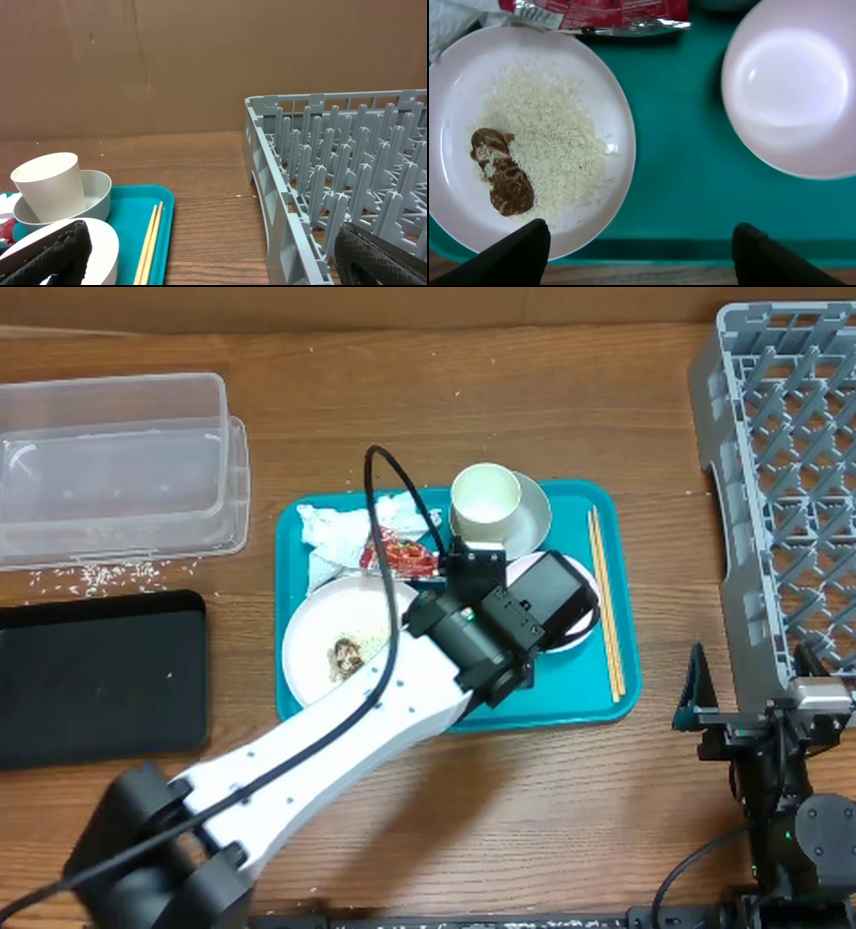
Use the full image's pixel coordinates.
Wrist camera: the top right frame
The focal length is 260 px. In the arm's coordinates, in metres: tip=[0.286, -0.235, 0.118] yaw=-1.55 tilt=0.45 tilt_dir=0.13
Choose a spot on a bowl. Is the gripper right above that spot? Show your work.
Bowl: at (813, 83)
Where the gripper would land: (648, 183)
Offset right in the picture ≈ 0.124 m
Offset up in the picture ≈ 0.078 m
Picture right, in the arm's axes = (cos(yaw), sin(yaw)) = (cos(-1.55), sin(-1.55)) = (0.021, -1.000)
Picture up, in the arm's axes = (-sin(yaw), cos(yaw)) = (1.000, 0.021)
Move = offset right · picture right + offset up · picture up = 0.124 · (0.021, -1.000) + 0.078 · (1.000, 0.021) = (0.081, -0.122) m
New position = tip + move = (0.286, -0.235) + (0.081, -0.122) = (0.367, -0.357) m
Distance to move = √(0.081² + (-0.122)²) = 0.146 m
Lined up (within 0.02 m)? 0.146 ≥ 0.02, so no
